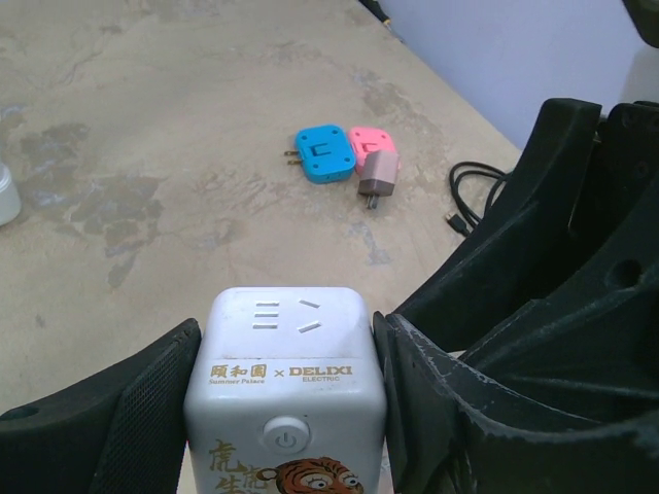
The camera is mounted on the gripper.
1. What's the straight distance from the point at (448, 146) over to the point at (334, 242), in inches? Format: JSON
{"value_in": 10.3}
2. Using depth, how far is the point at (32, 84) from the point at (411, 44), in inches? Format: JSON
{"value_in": 22.9}
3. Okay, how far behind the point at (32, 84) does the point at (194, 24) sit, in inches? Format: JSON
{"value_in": 5.2}
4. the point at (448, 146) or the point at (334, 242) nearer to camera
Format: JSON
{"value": "point at (334, 242)"}
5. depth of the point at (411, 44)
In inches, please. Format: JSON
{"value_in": 30.0}
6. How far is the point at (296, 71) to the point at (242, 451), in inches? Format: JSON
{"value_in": 20.9}
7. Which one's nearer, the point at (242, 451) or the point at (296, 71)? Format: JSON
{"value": "point at (242, 451)"}
